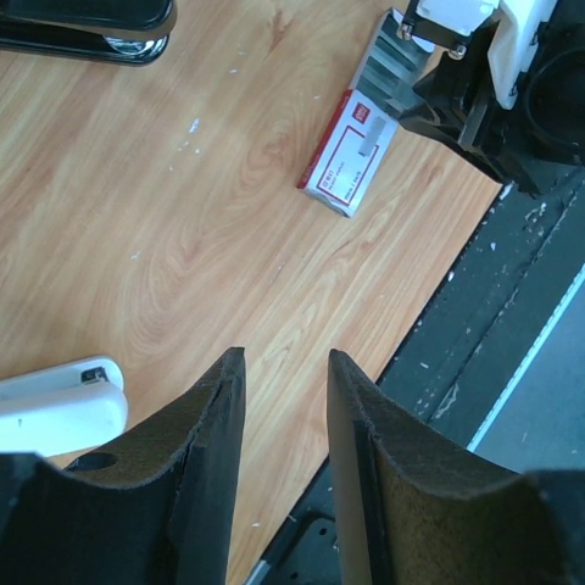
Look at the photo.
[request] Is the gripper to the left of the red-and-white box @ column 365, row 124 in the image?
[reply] Yep
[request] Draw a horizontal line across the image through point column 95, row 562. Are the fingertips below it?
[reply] Nope
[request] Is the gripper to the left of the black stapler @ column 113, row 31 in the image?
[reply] Nope
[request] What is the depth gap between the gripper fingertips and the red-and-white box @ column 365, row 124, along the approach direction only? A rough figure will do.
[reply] 8 inches
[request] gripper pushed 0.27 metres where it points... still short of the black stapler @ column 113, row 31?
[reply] Nope
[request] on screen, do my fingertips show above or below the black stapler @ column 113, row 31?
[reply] Below
